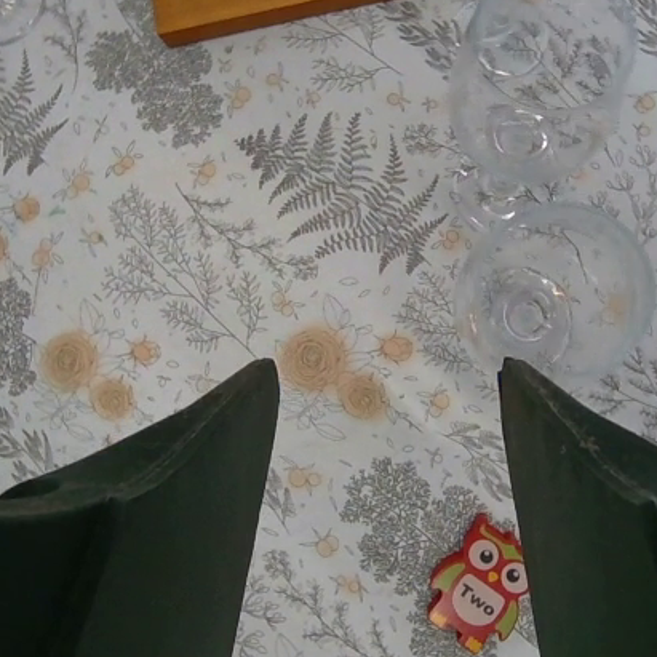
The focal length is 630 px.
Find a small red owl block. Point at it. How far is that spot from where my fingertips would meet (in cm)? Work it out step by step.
Where the fingertips would meet: pixel (387, 372), depth: about 14.9 cm
Small red owl block: pixel (480, 581), depth: about 37.5 cm
Ahead = object depth - fingertip depth = 37.5 - 14.9 = 22.6 cm
Right of the fingertips: about 5.3 cm
Down from the fingertips: about 15.5 cm
Total distance = sqrt(ahead^2 + right^2 + down^2) = sqrt(22.6^2 + 5.3^2 + 15.5^2) = 27.9 cm
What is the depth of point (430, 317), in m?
0.417
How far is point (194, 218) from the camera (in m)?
0.438
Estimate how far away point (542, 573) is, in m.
0.109
